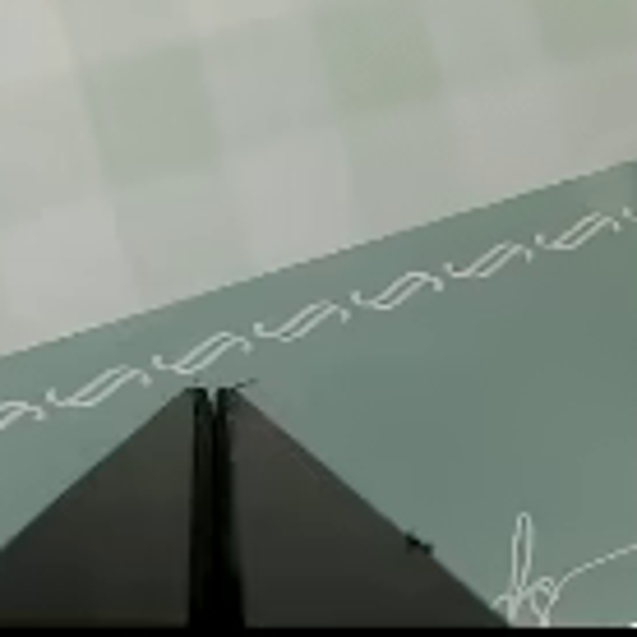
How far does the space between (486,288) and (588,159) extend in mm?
59

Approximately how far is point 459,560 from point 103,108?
19.6 centimetres

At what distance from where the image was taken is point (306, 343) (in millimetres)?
369

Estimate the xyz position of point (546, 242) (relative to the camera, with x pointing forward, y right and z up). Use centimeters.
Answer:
(39.4, 7.9, 2.7)

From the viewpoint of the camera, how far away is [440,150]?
1.238 feet

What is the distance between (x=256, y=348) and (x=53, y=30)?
4.73 inches

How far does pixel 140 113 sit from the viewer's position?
343 mm

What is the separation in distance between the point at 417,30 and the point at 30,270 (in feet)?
0.494

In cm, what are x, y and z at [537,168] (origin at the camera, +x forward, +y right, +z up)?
(39.0, 7.6, 5.2)

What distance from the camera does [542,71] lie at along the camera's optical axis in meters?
0.386

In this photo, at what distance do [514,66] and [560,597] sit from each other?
18.8 cm

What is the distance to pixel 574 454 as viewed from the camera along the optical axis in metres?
0.405

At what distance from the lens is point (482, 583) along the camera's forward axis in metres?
0.398

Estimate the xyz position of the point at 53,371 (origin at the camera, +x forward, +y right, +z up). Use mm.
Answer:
(343, -83, -17)

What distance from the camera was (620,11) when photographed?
0.394 meters

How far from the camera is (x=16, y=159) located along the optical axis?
0.332m

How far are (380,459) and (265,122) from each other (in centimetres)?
12.0

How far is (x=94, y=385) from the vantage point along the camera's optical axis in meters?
0.348
